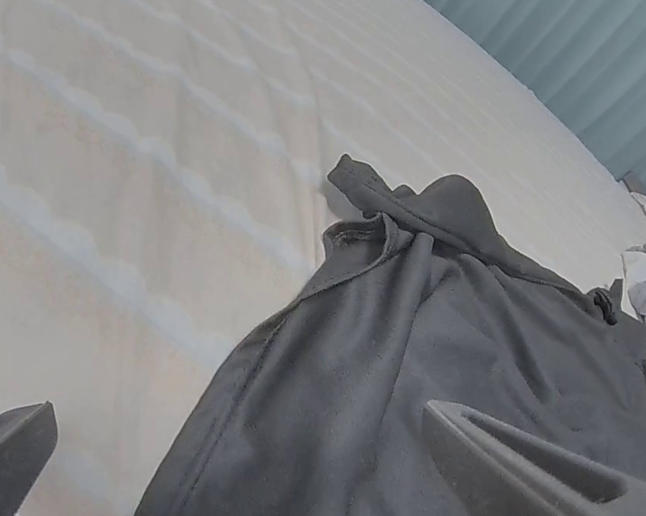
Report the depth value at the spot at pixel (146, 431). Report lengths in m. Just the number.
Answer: 0.143
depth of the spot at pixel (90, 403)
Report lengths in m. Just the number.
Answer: 0.135
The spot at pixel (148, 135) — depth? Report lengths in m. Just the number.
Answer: 0.210
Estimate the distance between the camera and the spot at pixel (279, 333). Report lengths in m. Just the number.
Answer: 0.191
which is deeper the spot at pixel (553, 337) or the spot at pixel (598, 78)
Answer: spot at pixel (598, 78)
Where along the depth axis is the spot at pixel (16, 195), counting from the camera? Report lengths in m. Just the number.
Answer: 0.148
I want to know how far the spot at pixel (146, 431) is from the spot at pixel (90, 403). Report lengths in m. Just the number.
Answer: 0.025
